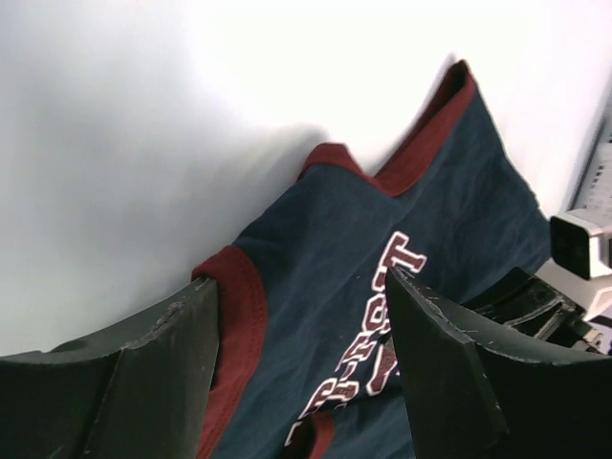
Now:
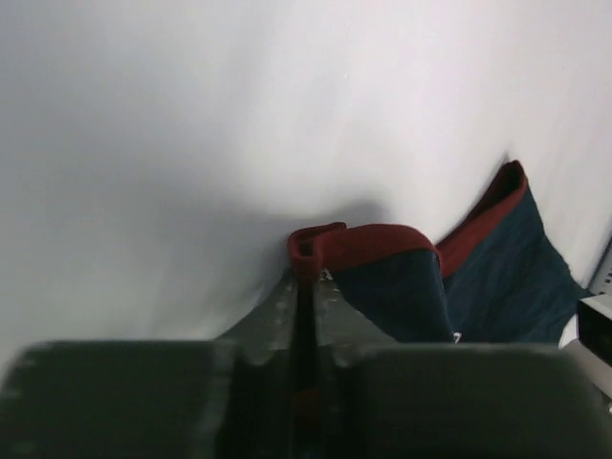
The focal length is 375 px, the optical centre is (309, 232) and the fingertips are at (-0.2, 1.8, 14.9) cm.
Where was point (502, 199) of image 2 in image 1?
[452, 102]
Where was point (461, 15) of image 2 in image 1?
out of view
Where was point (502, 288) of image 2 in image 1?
[466, 209]
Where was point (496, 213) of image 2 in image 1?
[447, 116]
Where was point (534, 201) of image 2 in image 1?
[486, 109]
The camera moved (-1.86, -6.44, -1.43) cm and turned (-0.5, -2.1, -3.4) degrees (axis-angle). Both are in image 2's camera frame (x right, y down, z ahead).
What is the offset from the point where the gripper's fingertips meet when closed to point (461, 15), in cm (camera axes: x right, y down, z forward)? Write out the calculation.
Same point in image 1: out of view, so can't triangulate
Depth by eye ≈ 17.2 cm
Right of the camera ≈ 7.1 cm
Down from the camera ≈ -10.1 cm
From the fingertips = (right, down, depth) - fingertips = (7.1, -10.1, 17.2) - (-0.2, 1.8, 14.9) = (7.3, -11.9, 2.3) cm
Between the fingers? no
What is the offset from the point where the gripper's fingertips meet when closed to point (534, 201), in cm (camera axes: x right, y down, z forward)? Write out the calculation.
Same point in image 1: (486, 109)
Lens distortion: small
Without the rotation = (486, 109) rotated by (0.5, 2.1, 3.4) degrees = (511, 114)
Shift in y = 114 - 201 = -87 px
Pixels from centre = 114 - 232 = -118 px
Depth = (focal length × move down - pixels from centre × move ahead) / shift = (375 × (-6.44) - (-118) × (-1.43)) / (-87) = (-2415 - 168.74) / (-87) = -2583.74 / (-87) = 29.7 cm
Right of the camera ≈ 18.0 cm
Down from the camera ≈ -2.5 cm
From the fingertips = (right, down, depth) - fingertips = (18.0, -2.5, 29.7) - (-0.2, 1.8, 14.9) = (18.2, -4.3, 14.8) cm
Between the fingers? no
